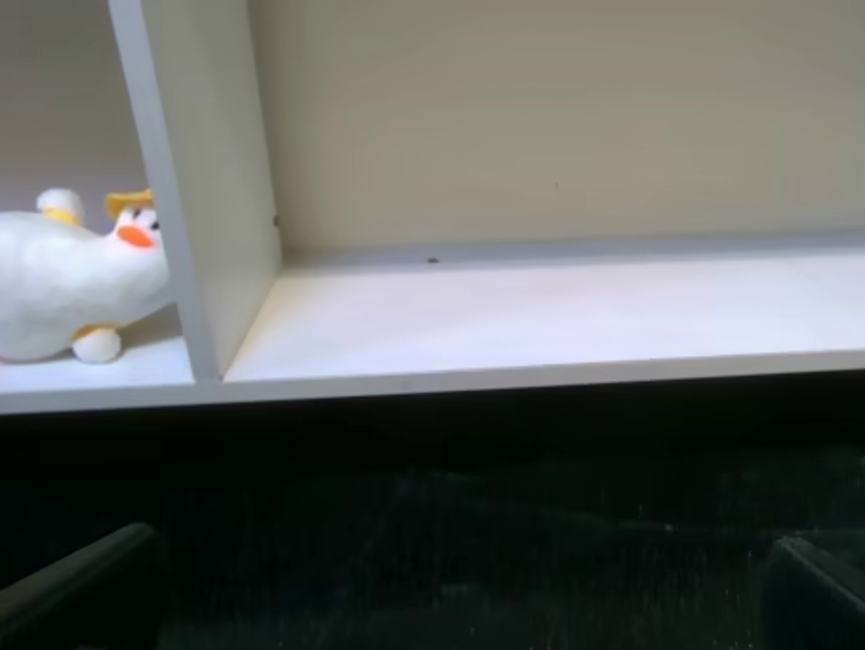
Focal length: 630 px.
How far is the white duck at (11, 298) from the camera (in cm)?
31.7
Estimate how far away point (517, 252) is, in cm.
46.6
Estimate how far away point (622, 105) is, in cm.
44.9
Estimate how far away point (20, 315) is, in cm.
30.4
